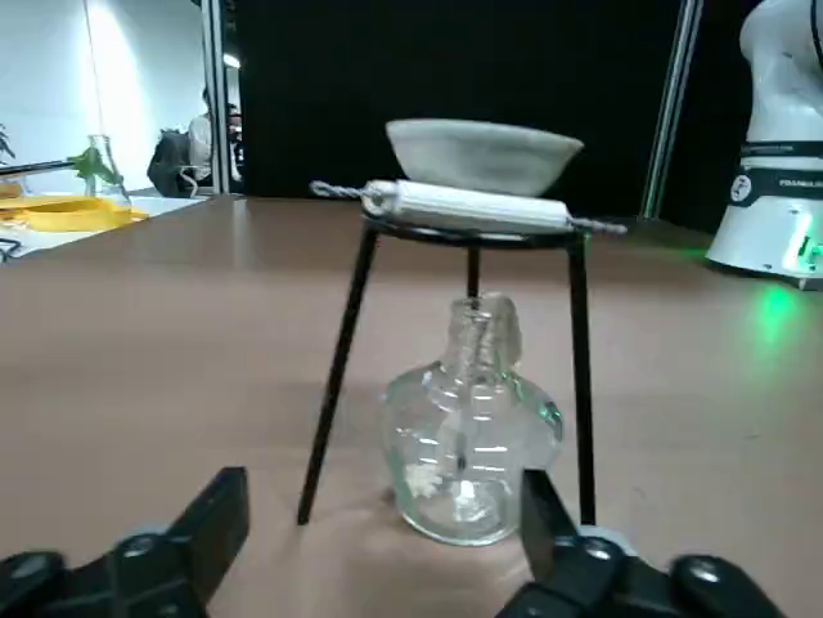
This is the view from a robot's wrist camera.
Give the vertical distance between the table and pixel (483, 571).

Roughly 0 mm.

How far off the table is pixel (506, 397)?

Roughly 65 mm.

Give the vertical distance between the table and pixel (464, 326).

Roughly 90 mm.

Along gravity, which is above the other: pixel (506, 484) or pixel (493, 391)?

Pixel (493, 391).

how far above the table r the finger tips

Roughly 51 mm.

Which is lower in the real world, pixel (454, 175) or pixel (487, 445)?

Pixel (487, 445).

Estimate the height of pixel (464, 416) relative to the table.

Roughly 58 mm.

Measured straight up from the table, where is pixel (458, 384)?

Roughly 68 mm.

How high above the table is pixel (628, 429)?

Roughly 0 mm.

